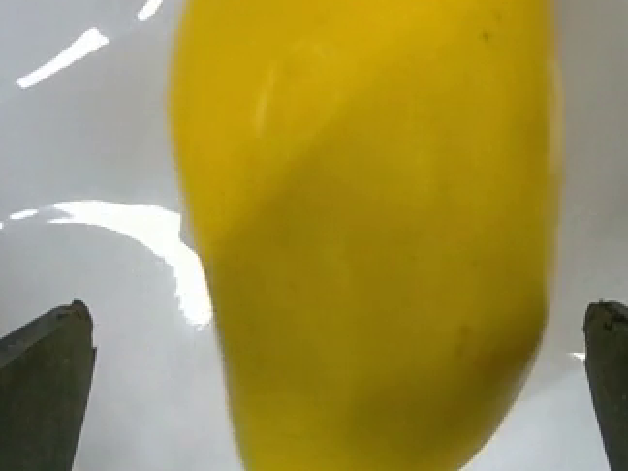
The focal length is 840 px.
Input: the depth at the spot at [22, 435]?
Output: 12.3 cm
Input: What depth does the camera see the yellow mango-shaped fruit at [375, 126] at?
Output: 11.5 cm
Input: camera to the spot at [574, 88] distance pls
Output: 15.7 cm
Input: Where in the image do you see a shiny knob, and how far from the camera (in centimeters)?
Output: I'd need a view that shows the shiny knob, and this one doesn't.
